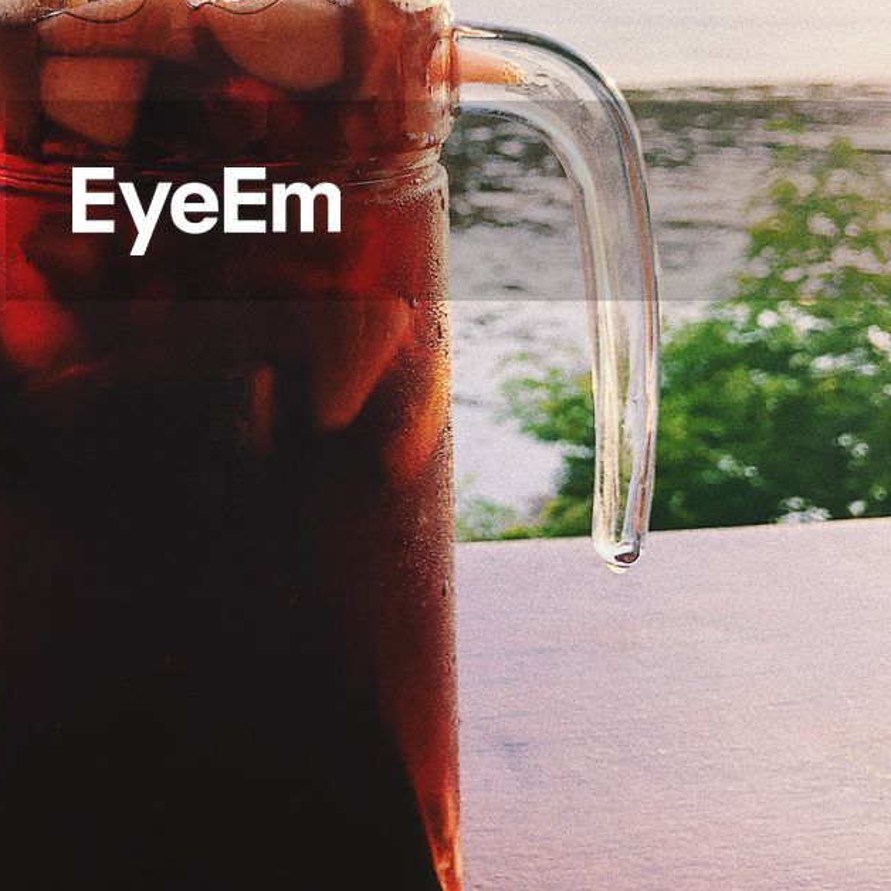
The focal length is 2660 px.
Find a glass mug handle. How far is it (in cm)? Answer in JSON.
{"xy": [600, 239], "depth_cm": 55.0}
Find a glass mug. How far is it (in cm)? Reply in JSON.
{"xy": [229, 480], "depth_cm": 48.5}
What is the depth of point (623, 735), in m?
0.626
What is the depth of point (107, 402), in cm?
48.6
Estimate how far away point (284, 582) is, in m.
0.490
